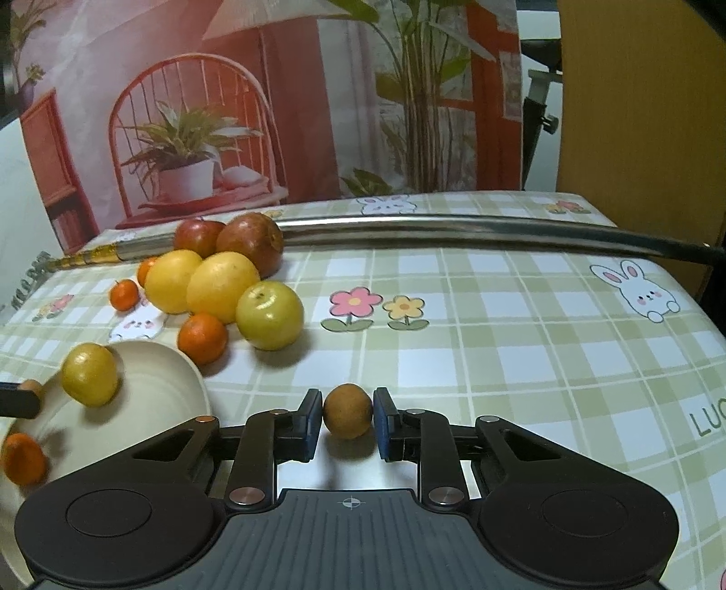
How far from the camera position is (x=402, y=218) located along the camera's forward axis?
0.320 m

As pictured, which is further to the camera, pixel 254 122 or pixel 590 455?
pixel 254 122

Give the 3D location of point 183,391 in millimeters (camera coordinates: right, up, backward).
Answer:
(-106, -48, -199)

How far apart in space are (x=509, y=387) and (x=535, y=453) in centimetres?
12.5

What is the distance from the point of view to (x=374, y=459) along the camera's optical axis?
16.3 centimetres

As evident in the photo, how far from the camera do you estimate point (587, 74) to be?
30.8 centimetres

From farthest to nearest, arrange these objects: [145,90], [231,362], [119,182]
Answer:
[119,182] > [145,90] > [231,362]

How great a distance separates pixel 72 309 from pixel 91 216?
54.2 cm

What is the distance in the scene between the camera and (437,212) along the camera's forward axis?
0.393 meters

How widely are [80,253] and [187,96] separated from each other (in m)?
0.376

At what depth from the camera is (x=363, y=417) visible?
0.470 ft

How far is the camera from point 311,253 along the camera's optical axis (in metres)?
0.342

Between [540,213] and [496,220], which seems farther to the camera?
[540,213]

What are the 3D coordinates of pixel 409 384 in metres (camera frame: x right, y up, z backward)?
(0.037, -0.040, -0.198)

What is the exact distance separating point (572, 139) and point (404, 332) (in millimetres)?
468

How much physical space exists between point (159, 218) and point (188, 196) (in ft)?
0.351

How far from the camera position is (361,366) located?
21.5cm

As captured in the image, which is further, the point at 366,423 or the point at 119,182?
the point at 119,182

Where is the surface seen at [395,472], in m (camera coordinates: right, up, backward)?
(0.024, -0.077, -0.156)

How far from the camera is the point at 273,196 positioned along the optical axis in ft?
2.233

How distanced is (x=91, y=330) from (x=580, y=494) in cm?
40.3

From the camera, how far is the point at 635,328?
197mm

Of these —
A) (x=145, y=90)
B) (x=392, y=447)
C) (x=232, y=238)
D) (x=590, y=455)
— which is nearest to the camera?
(x=392, y=447)
